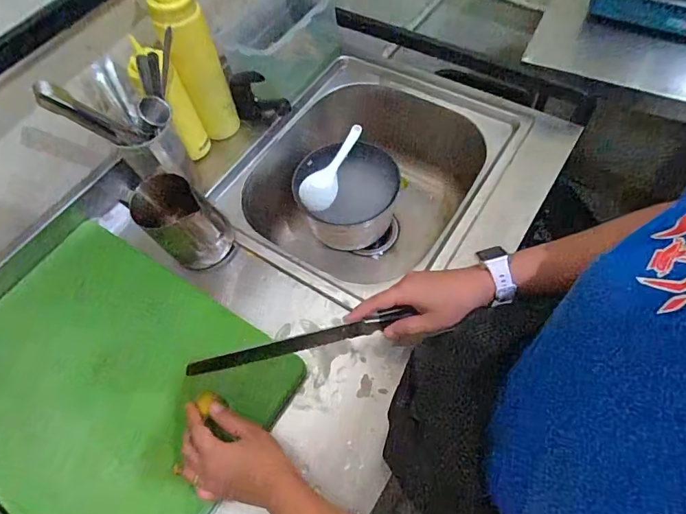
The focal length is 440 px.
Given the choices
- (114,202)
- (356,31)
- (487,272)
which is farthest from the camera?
(356,31)

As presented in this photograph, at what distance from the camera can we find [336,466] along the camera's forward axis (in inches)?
18.06

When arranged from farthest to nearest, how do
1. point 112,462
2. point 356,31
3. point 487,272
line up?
point 356,31 > point 112,462 > point 487,272

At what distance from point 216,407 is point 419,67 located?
0.60 meters

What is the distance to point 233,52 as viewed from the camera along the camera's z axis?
0.67 metres

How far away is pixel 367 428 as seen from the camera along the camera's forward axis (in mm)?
472

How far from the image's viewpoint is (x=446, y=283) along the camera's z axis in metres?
0.43

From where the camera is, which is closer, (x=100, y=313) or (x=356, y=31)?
(x=100, y=313)

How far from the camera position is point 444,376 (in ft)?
1.30

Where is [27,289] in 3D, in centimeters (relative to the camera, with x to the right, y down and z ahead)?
(-41.7, 4.3, 58.3)

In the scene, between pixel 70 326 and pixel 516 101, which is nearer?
pixel 70 326

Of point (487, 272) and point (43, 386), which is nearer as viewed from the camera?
point (487, 272)

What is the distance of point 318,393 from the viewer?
19.32 inches

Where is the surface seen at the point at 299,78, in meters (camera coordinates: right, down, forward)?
(-0.072, -0.292, 0.720)

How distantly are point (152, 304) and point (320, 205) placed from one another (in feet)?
0.99

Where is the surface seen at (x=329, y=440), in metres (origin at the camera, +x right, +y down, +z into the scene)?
(-0.014, 0.199, 0.470)

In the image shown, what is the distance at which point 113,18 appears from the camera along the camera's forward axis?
553mm

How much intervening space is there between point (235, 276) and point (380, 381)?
23.1cm

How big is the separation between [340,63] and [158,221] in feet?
1.42

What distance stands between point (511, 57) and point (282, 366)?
122.9 centimetres

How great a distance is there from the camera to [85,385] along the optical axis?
50.2 centimetres

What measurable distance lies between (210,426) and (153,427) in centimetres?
8.5

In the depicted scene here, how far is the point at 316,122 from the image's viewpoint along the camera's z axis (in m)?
0.77
